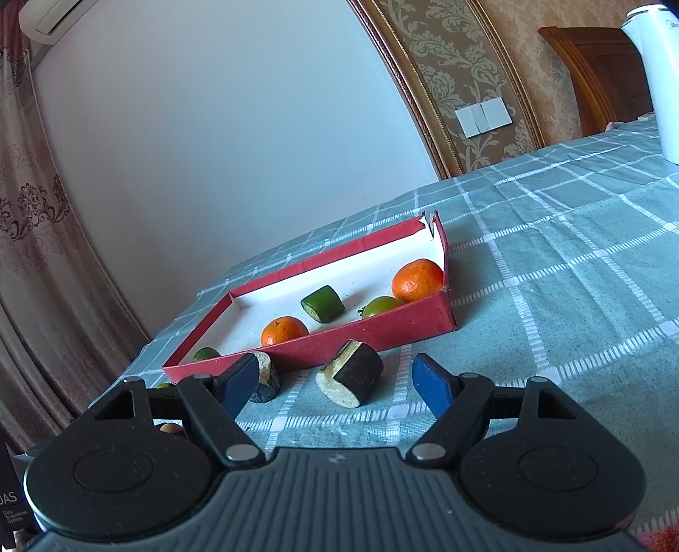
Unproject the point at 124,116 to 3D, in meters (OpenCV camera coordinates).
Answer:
(-0.762, -0.604, 0.845)

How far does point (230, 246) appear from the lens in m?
1.015

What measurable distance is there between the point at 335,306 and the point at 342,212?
0.695 m

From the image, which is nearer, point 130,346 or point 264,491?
point 264,491

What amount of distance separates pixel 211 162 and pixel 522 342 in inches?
39.44

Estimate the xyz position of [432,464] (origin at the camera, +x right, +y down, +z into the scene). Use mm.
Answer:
(19, 35, 53)

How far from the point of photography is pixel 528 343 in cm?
16.8

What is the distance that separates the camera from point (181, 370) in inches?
11.94

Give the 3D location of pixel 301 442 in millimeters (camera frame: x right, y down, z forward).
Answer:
(-22, 104, 188)

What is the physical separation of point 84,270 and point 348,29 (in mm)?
1265

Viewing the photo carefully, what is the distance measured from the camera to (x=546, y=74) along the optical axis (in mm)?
741

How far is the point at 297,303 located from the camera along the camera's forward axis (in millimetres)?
393

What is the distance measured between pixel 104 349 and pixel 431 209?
1.144 meters

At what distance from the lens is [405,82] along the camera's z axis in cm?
73.9

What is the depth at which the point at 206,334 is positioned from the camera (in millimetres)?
402

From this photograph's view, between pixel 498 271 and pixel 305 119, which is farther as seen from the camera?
pixel 305 119

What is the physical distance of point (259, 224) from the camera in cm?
98.7

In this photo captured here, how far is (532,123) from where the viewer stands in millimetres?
767

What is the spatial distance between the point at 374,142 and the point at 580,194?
0.688m

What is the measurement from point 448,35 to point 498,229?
781 mm

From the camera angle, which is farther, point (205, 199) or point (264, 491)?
point (205, 199)

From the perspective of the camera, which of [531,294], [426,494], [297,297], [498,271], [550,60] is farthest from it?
[550,60]

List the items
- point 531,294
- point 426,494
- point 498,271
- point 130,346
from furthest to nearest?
point 130,346 → point 498,271 → point 531,294 → point 426,494
